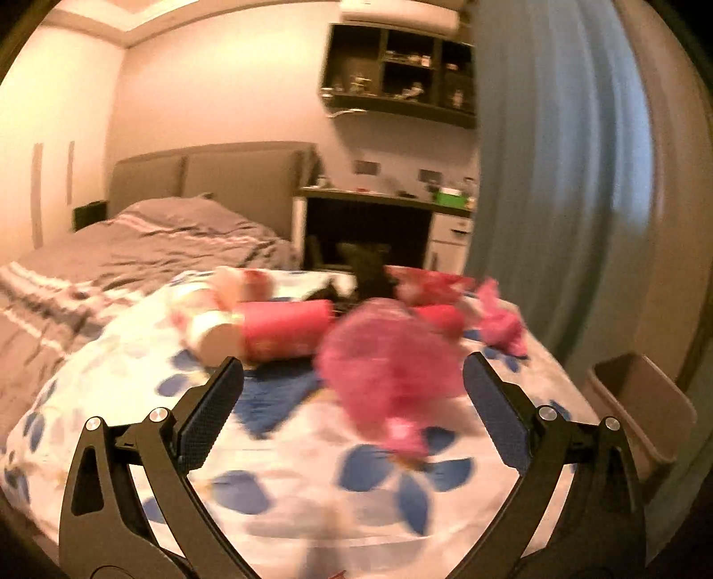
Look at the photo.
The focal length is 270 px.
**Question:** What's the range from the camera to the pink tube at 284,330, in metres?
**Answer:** Around 0.224 m.

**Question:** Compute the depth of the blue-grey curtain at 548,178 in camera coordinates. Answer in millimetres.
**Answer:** 695 mm from the camera.

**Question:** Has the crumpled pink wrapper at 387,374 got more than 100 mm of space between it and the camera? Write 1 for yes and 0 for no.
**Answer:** 1

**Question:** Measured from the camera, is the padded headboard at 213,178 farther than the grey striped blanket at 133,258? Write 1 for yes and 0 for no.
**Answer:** 1

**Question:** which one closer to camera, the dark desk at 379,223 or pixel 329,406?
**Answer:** pixel 329,406

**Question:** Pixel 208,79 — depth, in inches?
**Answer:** Pixel 208,79 sits about 57.3 in away.

